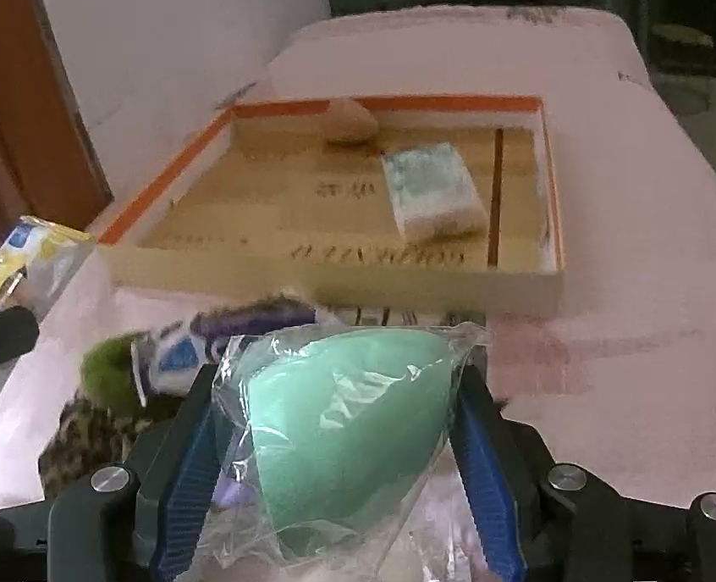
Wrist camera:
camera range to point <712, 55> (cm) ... 178.4
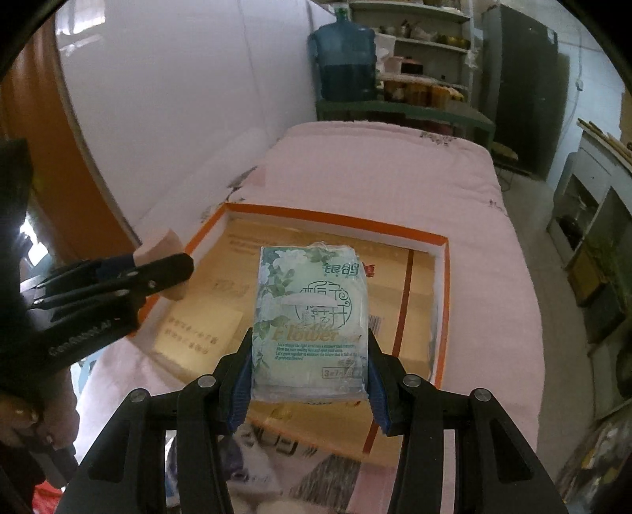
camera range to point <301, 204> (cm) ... 35.9
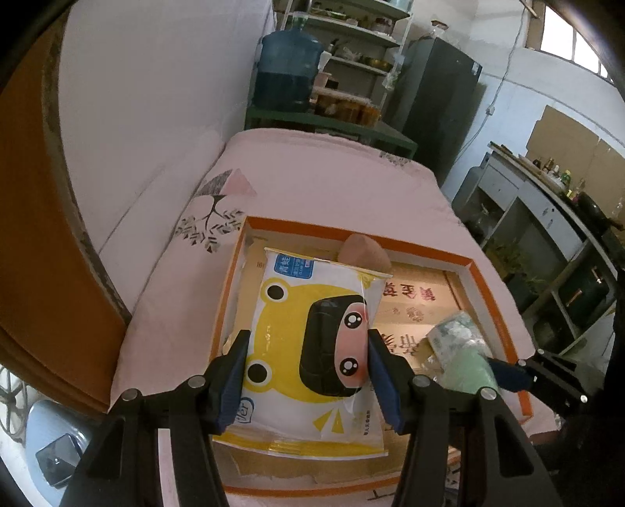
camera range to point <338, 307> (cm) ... 12.0
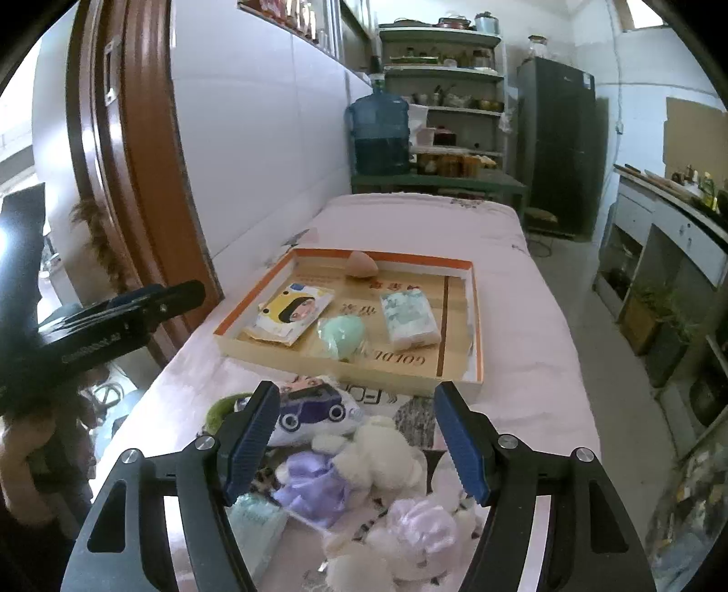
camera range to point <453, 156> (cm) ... 106.2
